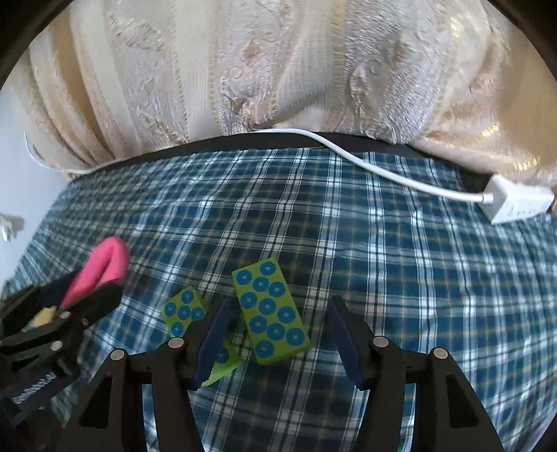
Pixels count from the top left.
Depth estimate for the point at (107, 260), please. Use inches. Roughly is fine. approximately 5 in
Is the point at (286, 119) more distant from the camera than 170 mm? yes
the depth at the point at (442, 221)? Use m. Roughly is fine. approximately 0.14 m
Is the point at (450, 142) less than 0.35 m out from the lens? yes
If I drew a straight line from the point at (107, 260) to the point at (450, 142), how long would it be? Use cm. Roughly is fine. approximately 32 cm
